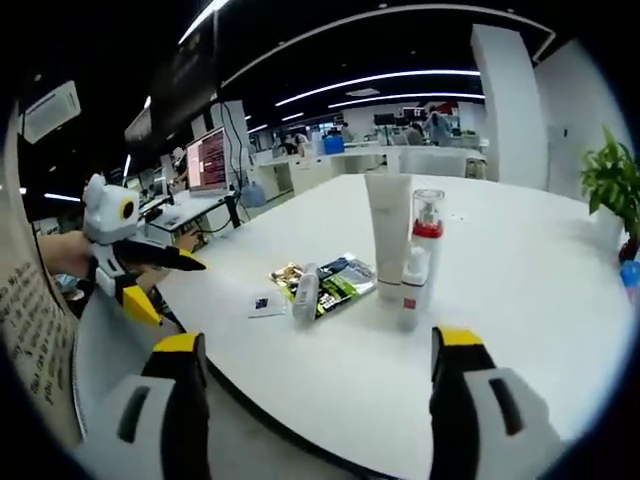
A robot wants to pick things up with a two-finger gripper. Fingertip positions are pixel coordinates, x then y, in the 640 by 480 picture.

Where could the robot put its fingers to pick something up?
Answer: [[293, 291], [329, 291]]

